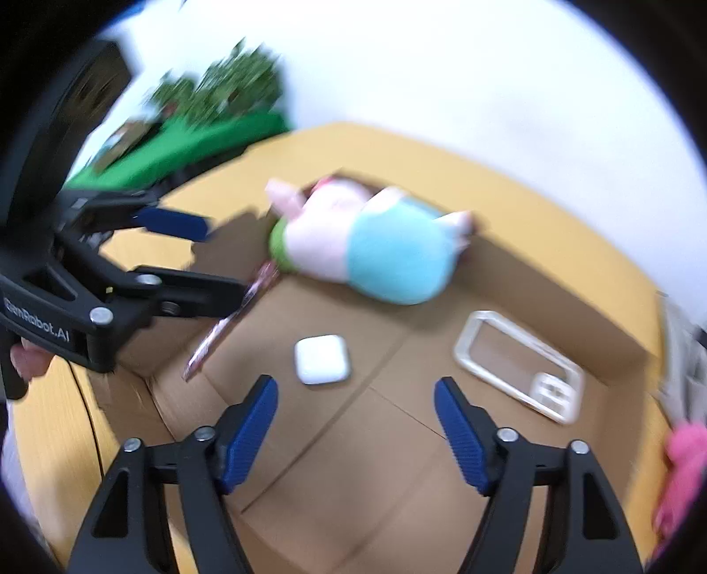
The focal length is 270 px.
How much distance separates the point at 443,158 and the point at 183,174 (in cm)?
98.3

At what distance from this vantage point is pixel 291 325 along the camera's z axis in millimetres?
274

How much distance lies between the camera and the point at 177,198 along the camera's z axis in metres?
0.46

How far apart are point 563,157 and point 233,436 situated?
76.9 cm

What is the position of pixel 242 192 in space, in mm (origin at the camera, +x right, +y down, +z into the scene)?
(-215, -218, 456)

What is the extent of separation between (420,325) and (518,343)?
11.8 centimetres

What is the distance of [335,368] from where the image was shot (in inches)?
9.19

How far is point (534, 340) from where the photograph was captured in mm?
265

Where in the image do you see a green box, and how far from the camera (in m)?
[190, 141], 0.744 m

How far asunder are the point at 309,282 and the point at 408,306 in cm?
11.5

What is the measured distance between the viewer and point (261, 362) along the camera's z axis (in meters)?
0.25

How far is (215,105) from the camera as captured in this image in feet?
2.60

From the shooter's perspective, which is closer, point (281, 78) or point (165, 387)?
point (165, 387)

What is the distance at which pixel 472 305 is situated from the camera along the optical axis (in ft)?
0.97

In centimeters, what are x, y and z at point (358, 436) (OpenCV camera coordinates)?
(0.3, 11.0, 21.1)

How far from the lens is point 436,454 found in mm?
201

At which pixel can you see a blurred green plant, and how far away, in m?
(230, 88), 0.705 m

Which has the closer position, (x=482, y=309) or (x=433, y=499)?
(x=433, y=499)
